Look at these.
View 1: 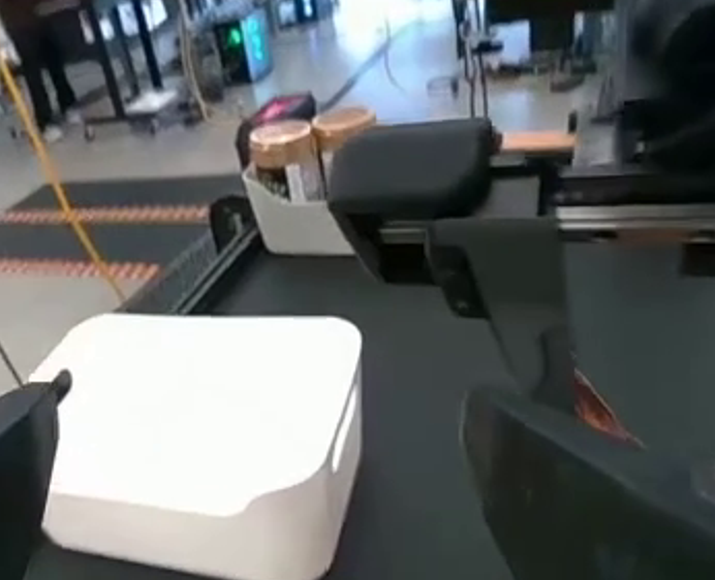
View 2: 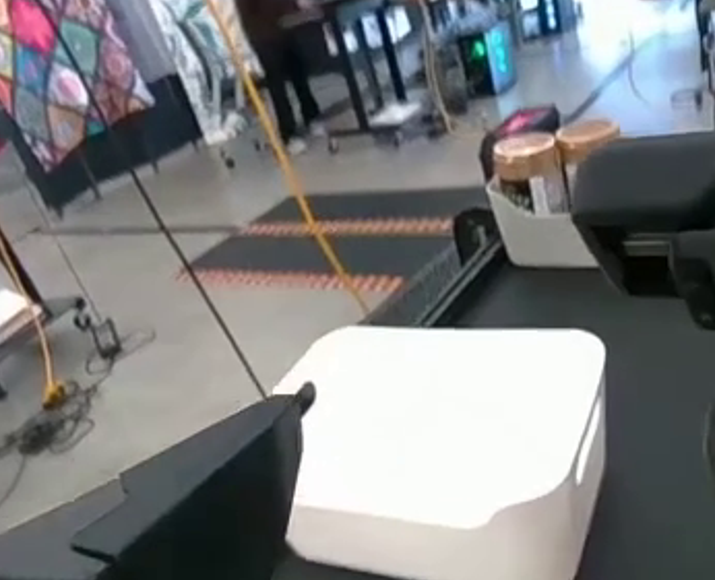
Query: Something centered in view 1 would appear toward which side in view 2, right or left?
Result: Right.
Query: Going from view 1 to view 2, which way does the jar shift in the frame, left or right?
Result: Right.
